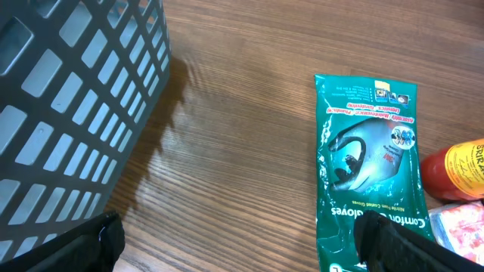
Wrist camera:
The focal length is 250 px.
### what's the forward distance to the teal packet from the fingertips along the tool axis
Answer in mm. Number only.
177

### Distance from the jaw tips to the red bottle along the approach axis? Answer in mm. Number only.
150

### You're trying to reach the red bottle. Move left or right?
right

